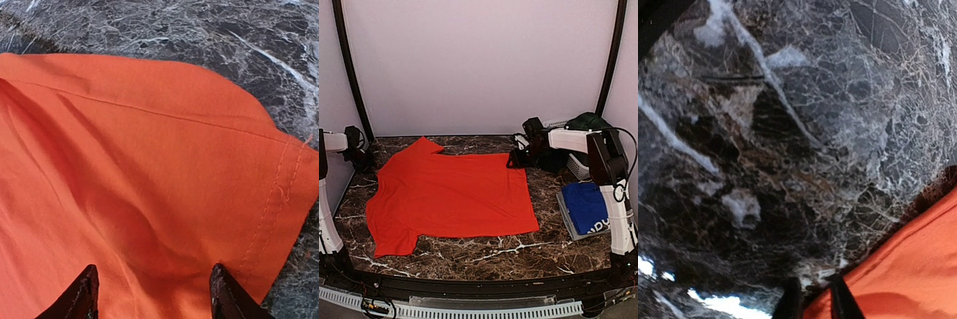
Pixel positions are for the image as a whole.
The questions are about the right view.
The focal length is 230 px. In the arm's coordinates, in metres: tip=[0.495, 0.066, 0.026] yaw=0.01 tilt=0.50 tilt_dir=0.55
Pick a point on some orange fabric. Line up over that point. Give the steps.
Orange fabric: at (953, 264)
Going straight down, the gripper lands at: (810, 277)
Gap right in the picture ≈ 0.111 m
Gap up in the picture ≈ -0.031 m (as if seen from straight overhead; perspective puts the point's pixel above the landing spot)
Picture right, in the arm's axes = (cos(yaw), sin(yaw)) = (cos(0.01), sin(0.01)) = (1.000, 0.010)
Picture up, in the arm's axes = (-sin(yaw), cos(yaw)) = (-0.010, 1.000)
Move = gap right × picture right + gap up × picture up = 0.111 × (1.000, 0.010) + (-0.031) × (-0.010, 1.000) = (0.111, -0.030) m
Goal = tip + move = (0.495, 0.066) + (0.111, -0.030) = (0.606, 0.036) m
Distance to move = √(0.111² + (-0.030)²) = 0.115 m
Lined up already (within 0.02 m)? 0.115 ≥ 0.02, so no
